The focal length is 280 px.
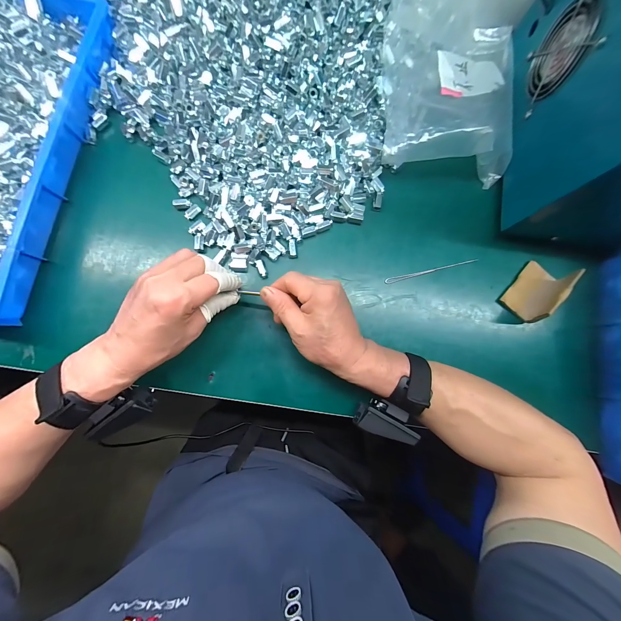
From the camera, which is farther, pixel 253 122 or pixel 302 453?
pixel 302 453

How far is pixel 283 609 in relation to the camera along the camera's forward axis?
198 millimetres

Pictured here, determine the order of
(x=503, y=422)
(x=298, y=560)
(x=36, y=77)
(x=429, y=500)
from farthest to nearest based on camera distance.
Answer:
(x=429, y=500) > (x=36, y=77) > (x=503, y=422) > (x=298, y=560)

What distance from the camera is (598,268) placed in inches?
14.49

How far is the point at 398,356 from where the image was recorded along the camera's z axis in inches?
11.99

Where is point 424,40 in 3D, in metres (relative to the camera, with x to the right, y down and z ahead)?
(0.151, -0.358, 0.369)

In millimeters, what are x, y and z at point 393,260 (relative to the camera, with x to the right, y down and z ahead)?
(108, -65, 365)

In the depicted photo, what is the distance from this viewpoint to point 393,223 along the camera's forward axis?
1.232 ft

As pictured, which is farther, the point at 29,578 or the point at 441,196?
the point at 29,578

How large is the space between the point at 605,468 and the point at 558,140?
0.426 metres

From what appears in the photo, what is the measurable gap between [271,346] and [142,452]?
3.442 feet

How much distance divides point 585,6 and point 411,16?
0.183 m

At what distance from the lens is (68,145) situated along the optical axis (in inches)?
13.61

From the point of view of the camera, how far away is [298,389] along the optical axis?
34.3cm

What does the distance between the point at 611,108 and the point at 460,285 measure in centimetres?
26.6

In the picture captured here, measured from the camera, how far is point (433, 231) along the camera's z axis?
1.231 ft

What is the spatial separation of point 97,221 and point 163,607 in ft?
1.328

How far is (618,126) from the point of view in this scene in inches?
12.49

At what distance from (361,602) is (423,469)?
0.701 m

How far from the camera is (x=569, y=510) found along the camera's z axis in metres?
0.233

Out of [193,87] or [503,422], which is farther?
[193,87]

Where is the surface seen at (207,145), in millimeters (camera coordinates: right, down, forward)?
(-128, -206, 348)

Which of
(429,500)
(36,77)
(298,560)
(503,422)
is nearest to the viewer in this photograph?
(298,560)
